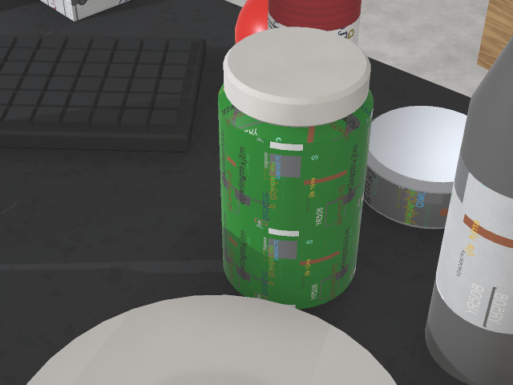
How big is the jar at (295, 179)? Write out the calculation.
Physical size ≈ 14.0 cm
Endpoints: (295, 27), (295, 307)
Size in pixels = 307 - 27 = 280 px
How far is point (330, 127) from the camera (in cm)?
36.5
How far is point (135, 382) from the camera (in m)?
0.39
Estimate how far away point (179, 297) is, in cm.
44.3
